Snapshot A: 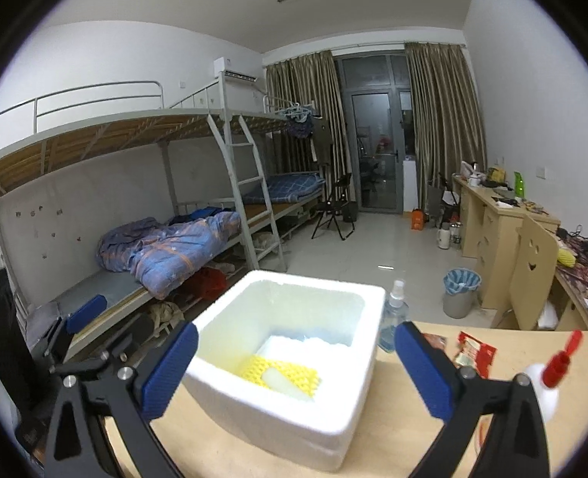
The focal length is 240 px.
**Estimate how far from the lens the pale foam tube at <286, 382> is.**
approx. 21 cm

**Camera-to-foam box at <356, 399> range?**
approx. 12 cm

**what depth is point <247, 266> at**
approx. 220 cm

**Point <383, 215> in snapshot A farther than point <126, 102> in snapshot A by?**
approx. 189 cm

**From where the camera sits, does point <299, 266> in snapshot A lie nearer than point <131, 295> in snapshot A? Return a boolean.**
false

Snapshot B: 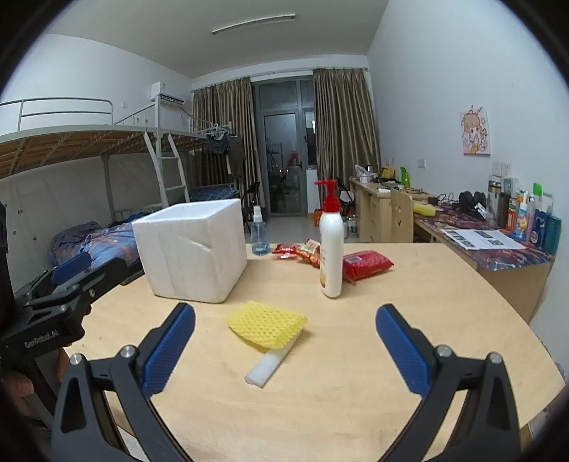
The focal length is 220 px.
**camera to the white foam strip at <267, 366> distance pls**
approx. 23 cm

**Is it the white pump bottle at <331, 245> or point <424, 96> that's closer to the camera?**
the white pump bottle at <331, 245>

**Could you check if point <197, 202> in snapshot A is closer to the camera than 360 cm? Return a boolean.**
true

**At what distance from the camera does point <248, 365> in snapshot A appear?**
approx. 26 cm

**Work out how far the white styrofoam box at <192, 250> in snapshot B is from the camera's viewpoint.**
approx. 33 cm

